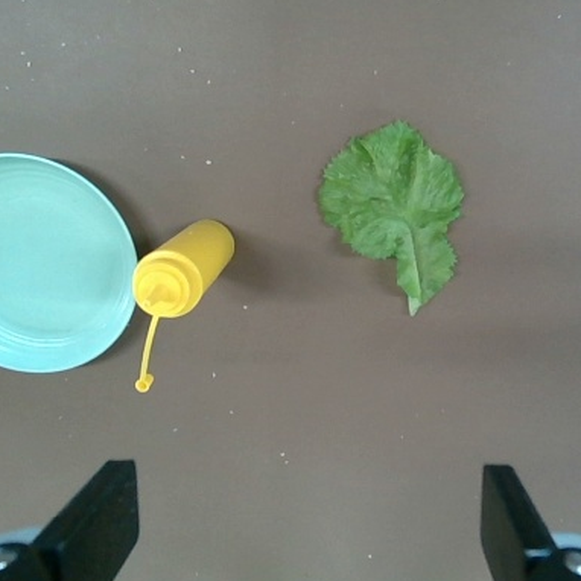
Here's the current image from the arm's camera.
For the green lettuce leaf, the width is 142 millimetres.
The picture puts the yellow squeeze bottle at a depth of 384 millimetres.
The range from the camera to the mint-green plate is 529 millimetres.
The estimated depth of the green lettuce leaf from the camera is 517 millimetres.
